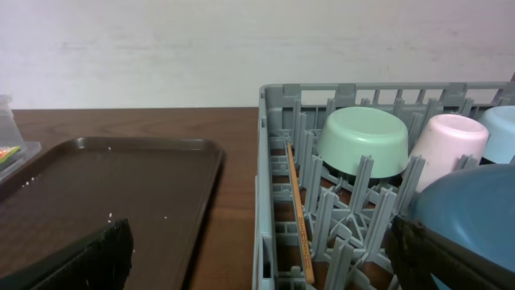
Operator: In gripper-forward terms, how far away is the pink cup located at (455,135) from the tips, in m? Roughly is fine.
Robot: around 0.18 m
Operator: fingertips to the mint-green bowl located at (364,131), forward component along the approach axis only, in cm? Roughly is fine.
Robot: around 21 cm
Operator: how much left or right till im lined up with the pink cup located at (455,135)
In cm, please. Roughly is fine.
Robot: right by 21 cm
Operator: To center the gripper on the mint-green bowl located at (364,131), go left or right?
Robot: right
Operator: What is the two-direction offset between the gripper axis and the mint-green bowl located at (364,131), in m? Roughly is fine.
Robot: right by 0.13 m, then down by 0.04 m
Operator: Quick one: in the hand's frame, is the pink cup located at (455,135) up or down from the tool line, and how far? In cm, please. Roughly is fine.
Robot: down by 4 cm
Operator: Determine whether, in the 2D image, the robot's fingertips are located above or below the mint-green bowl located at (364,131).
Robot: below
